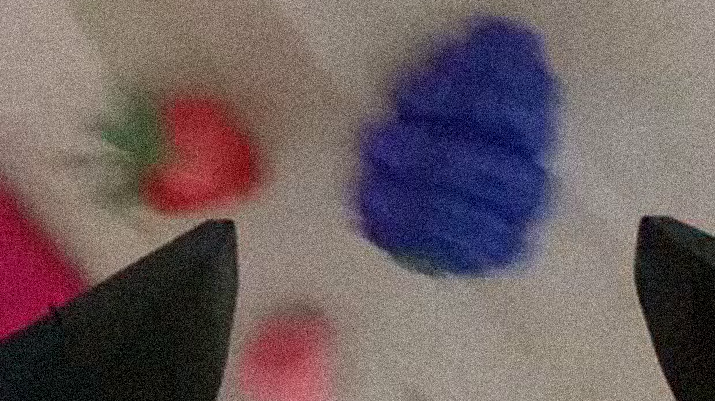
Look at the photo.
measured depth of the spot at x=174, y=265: 3 in
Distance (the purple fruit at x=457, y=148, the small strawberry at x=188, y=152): 3 in
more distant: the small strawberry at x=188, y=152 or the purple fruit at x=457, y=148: the small strawberry
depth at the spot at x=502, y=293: 9 in
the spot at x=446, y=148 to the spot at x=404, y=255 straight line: 1 in
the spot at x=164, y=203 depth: 8 in
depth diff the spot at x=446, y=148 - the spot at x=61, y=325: 4 in
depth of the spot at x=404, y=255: 7 in
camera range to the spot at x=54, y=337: 3 in
